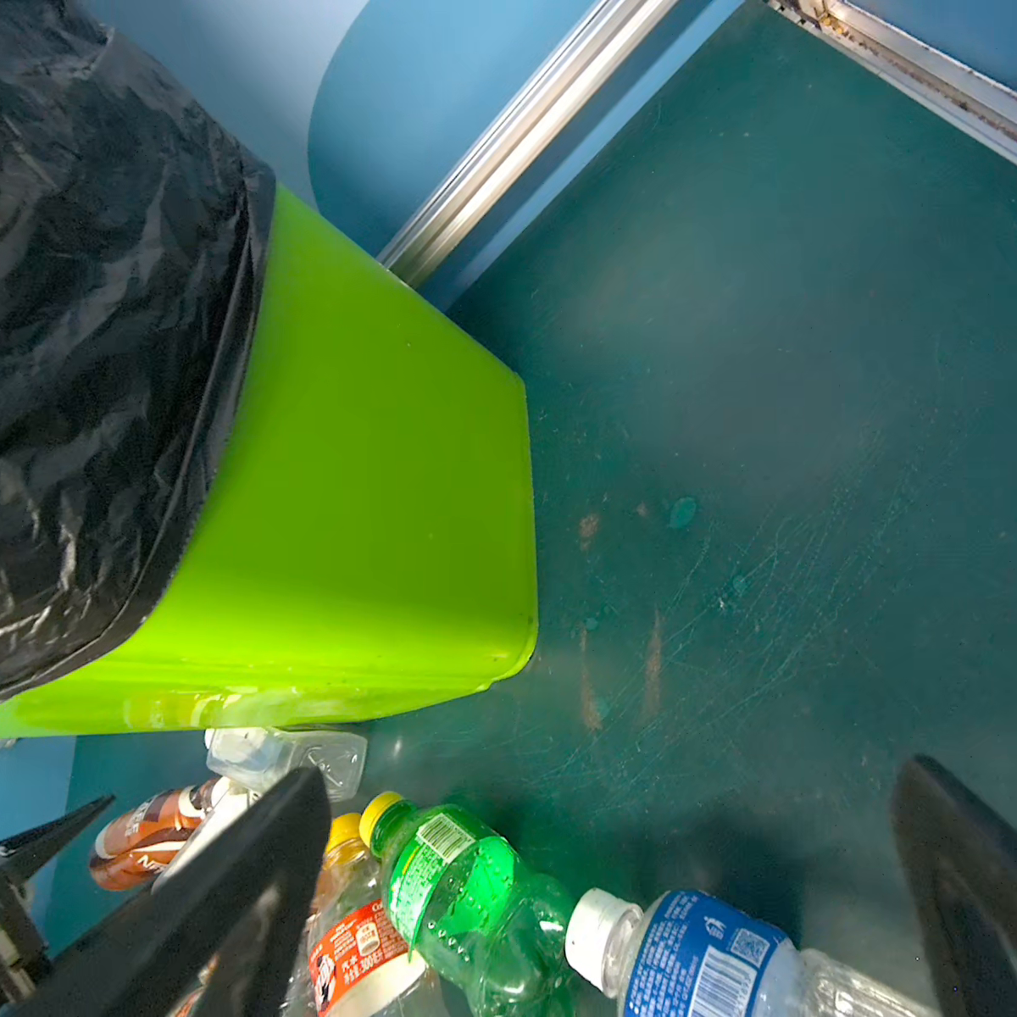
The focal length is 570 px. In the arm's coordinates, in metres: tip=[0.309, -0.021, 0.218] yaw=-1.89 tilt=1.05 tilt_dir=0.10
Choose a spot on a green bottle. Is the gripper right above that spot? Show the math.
Green bottle: at (477, 913)
Spot straight below the gripper: (863, 767)
Error right in the picture ≈ -0.178 m
Error up in the picture ≈ -0.060 m
Picture right, in the arm's axes = (cos(yaw), sin(yaw)) = (cos(-1.89), sin(-1.89)) = (-0.314, -0.949)
Picture up, in the arm's axes = (-sin(yaw), cos(yaw)) = (0.949, -0.314)
Move = error right · picture right + error up · picture up = -0.178 · (-0.314, -0.949) + (-0.060) · (0.949, -0.314) = (-0.001, 0.188) m
New position = tip + move = (0.309, -0.021) + (-0.001, 0.188) = (0.308, 0.167) m
Distance to move = √((-0.001)² + 0.188²) = 0.188 m
Lined up (within 0.02 m)? 0.188 ≥ 0.02, so no
